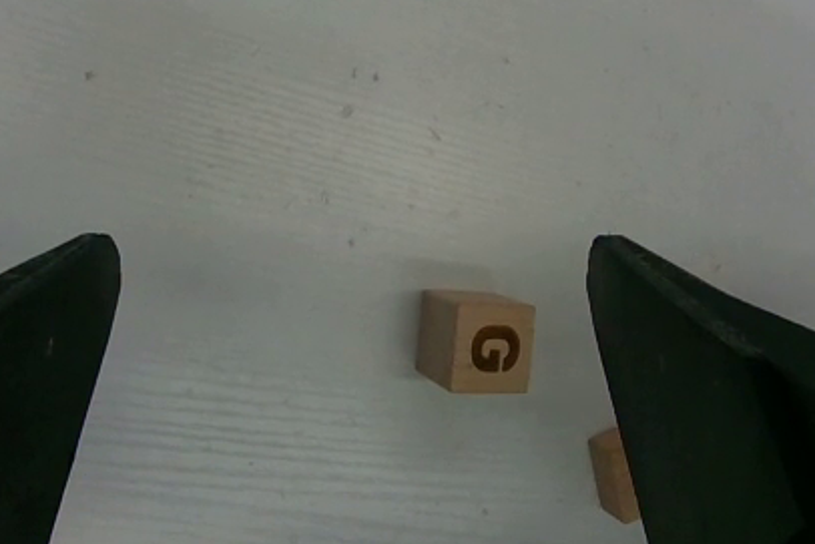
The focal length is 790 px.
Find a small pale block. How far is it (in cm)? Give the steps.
Pixel: (476, 334)
Opposite edges: (420, 338), (530, 347)
Apparent span = √((530 - 420)² + (347 - 338)²) = 110 px
Real span ≈ 3.8 cm
Depth = focal length × real span / apparent span = 790 × 3.8 / 110 = 27.3 cm
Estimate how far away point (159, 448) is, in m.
0.25
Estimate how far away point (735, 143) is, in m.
0.34
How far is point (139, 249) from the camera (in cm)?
24.8
